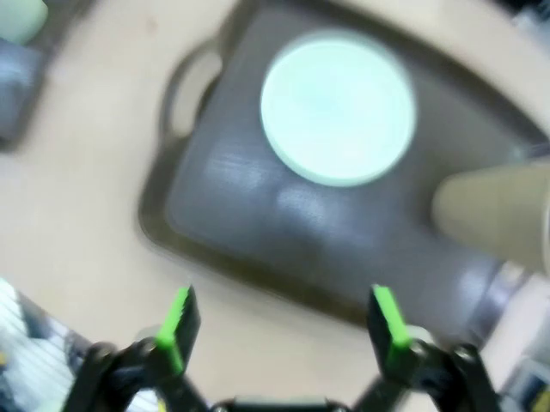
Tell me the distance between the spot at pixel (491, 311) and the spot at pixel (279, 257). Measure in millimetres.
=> ~248 mm.
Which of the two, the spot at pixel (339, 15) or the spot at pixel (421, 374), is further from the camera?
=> The spot at pixel (339, 15).
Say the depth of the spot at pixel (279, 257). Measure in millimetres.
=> ~281 mm.
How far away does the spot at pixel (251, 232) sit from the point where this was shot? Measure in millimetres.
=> ~279 mm.
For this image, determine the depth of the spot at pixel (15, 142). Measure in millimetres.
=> ~270 mm.
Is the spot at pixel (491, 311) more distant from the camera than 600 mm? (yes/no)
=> No.
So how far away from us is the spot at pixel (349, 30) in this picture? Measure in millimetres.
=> ~267 mm.
